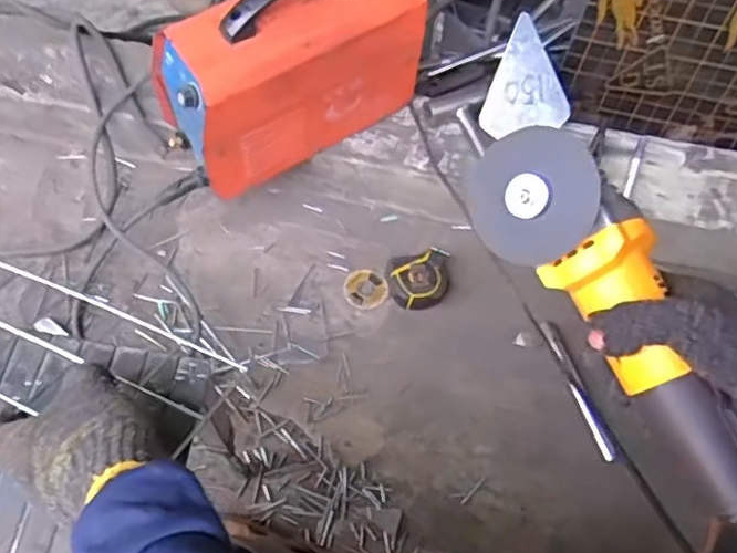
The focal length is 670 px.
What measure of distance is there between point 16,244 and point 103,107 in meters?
0.25

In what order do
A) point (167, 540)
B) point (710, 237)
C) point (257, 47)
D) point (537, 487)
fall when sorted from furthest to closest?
point (710, 237) → point (537, 487) → point (257, 47) → point (167, 540)

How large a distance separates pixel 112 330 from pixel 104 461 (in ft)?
2.11

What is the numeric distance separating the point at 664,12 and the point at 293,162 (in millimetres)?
538

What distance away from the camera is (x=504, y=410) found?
90.0cm

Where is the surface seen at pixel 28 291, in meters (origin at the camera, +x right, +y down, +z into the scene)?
(-0.493, 0.021, 0.926)

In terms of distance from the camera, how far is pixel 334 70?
33.12 inches

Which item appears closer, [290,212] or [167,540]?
[167,540]

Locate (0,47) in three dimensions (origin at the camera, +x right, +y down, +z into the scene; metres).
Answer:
(-0.587, -0.367, 1.026)

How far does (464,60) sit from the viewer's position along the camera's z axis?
129.2 centimetres

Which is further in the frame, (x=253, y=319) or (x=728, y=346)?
(x=253, y=319)

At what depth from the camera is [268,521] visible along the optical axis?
0.81 meters

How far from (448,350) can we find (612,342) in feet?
1.63

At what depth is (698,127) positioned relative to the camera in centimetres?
107.8

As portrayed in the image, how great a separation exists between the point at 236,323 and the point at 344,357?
16.3 cm

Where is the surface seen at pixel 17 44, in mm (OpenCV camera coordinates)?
(-562, -372, 1032)

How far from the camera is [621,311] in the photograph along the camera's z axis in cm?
45.1

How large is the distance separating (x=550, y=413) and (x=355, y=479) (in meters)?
0.27

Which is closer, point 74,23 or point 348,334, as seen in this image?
point 348,334

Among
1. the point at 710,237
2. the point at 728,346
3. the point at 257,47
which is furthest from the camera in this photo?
the point at 710,237

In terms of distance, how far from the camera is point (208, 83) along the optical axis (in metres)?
0.76

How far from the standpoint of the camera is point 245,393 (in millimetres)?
885

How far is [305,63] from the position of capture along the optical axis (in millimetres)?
800
